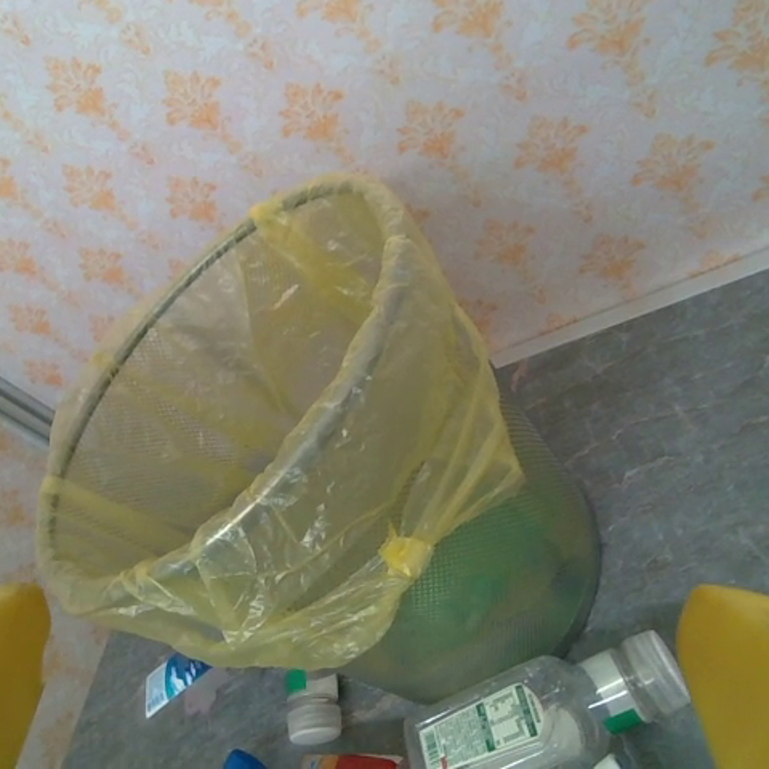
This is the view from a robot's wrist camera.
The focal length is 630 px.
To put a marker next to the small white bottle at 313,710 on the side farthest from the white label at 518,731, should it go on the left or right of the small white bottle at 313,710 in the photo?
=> left
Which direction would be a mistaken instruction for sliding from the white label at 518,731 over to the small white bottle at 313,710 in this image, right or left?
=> right
